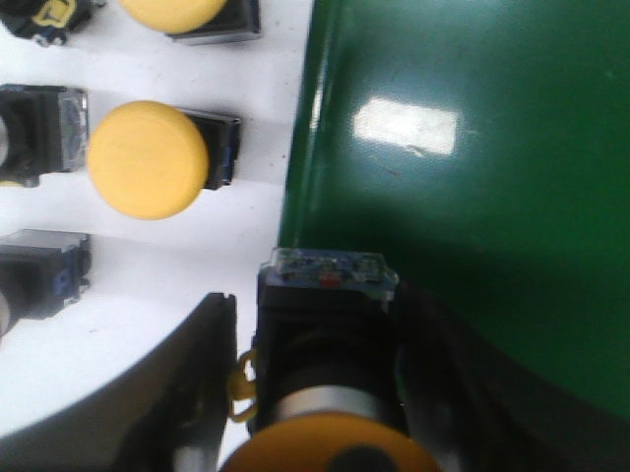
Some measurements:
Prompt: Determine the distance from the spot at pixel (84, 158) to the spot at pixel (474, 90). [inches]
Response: 6.9in

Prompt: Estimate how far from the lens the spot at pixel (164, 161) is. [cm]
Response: 15.4cm

